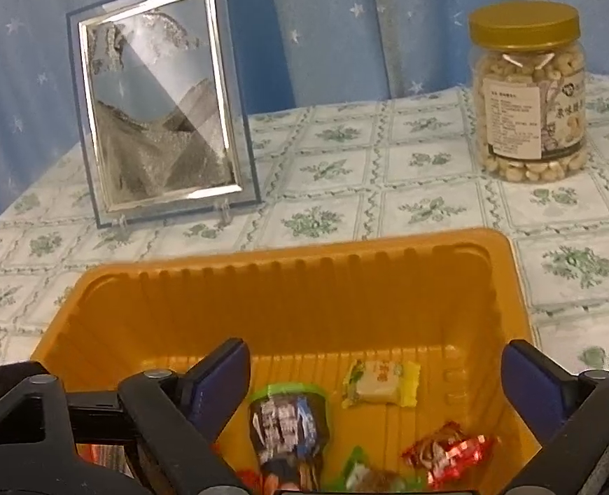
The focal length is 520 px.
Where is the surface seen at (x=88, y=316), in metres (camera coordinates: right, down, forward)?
(-0.143, 0.046, 0.322)

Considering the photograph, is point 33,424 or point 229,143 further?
point 229,143

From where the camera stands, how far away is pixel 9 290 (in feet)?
1.523

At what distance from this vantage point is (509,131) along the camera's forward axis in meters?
0.395

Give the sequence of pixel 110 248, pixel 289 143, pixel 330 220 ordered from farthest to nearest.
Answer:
pixel 289 143 → pixel 110 248 → pixel 330 220

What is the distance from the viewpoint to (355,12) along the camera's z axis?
1.958ft

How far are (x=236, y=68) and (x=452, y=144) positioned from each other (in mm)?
222

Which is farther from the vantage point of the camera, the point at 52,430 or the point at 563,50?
the point at 563,50

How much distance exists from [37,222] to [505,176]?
51.4 cm

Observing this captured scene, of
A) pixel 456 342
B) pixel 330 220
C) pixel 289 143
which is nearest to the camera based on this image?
pixel 456 342

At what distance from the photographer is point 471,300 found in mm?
274

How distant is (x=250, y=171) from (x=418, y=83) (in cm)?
31.2

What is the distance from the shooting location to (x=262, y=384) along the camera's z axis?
0.311 metres

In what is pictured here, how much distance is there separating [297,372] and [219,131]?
23.6 cm

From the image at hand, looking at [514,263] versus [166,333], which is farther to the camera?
[166,333]

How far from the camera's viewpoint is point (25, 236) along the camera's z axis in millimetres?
548

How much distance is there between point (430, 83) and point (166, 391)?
2.104ft

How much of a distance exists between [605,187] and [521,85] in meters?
0.112

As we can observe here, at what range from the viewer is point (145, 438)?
0.248 feet

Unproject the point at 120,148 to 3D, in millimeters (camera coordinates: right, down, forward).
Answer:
(-178, -91, 474)

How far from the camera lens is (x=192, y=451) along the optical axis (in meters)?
0.071

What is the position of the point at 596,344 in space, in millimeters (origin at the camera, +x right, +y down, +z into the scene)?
(166, 59, 265)

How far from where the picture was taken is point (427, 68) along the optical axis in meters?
0.645
